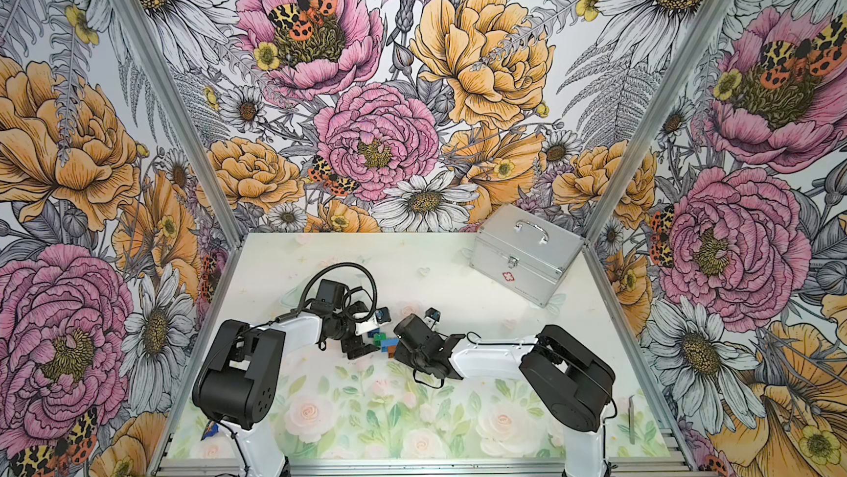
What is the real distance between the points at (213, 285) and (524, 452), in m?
0.975
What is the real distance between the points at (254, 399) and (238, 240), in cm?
88.1
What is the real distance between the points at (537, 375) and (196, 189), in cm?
100.2
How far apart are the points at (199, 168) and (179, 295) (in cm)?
35.7
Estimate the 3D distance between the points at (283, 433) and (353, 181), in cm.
70.0
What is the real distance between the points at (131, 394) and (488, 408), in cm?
78.5
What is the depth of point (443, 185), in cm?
112.8
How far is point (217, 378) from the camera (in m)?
0.504
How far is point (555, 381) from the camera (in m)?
0.505
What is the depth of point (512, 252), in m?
1.011
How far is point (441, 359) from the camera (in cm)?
70.1
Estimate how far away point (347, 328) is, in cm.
85.5
